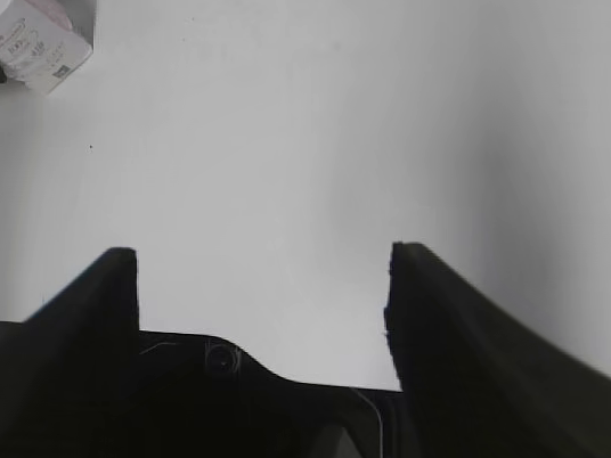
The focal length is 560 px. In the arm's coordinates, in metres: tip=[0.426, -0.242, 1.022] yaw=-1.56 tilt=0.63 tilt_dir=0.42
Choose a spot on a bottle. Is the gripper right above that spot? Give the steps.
Bottle: at (9, 21)
Going straight down, the gripper lands at: (363, 261)
Gap right in the picture ≈ -0.195 m
Gap up in the picture ≈ 0.143 m
Picture right, in the arm's axes = (cos(yaw), sin(yaw)) = (cos(-1.56), sin(-1.56)) = (0.011, -1.000)
Picture up, in the arm's axes = (-sin(yaw), cos(yaw)) = (1.000, 0.011)
Move = gap right · picture right + gap up · picture up = -0.195 · (0.011, -1.000) + 0.143 · (1.000, 0.011) = (0.141, 0.197) m
New position = tip + move = (0.426, -0.242) + (0.141, 0.197) = (0.567, -0.045) m
Distance to move = √(0.141² + 0.197²) = 0.242 m
Lined up (within 0.02 m)? 0.242 ≥ 0.02, so no
